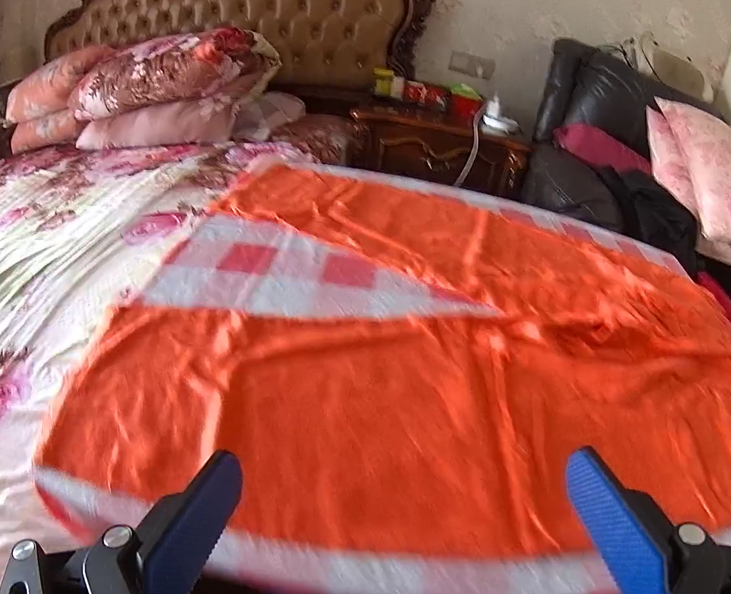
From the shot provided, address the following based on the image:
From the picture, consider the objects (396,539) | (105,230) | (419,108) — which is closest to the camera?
(396,539)

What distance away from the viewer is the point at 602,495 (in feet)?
0.25

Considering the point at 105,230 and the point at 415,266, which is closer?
the point at 415,266

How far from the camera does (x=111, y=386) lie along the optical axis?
260 mm

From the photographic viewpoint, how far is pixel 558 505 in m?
0.21

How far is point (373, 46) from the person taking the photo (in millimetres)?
1329

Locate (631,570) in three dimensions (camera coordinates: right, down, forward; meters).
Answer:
(0.058, 0.060, 0.055)

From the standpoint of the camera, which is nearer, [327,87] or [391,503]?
[391,503]

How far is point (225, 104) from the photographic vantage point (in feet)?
3.62

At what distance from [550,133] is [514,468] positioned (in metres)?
1.31

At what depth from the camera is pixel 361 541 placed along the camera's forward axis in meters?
0.20

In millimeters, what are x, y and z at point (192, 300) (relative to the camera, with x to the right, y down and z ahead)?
(-164, 0, 345)

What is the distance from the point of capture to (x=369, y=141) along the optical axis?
3.860 feet

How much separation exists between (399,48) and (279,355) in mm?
1489

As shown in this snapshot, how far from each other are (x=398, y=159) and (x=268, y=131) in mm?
452

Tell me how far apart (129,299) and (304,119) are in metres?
1.29

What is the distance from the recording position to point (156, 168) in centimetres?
95.5

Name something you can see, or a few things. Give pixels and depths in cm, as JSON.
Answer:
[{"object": "pink-and-white checked board", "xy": [280, 280], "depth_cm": 37.7}]
